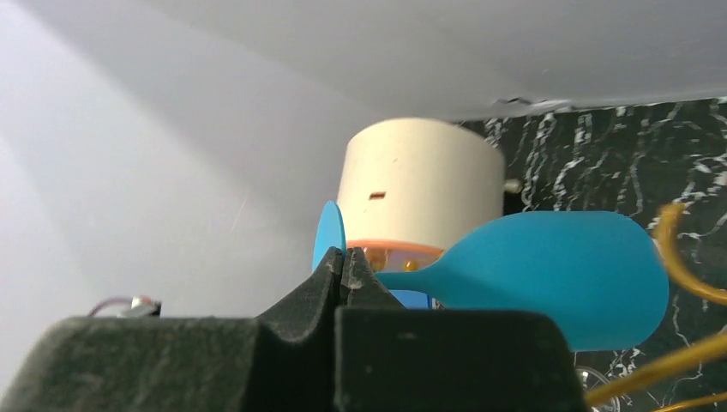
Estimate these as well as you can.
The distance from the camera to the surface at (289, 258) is 84.2 cm.
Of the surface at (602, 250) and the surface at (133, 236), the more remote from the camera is the surface at (133, 236).
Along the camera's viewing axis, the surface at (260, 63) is 75.9 cm out.
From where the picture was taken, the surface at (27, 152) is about 61.9 cm away.
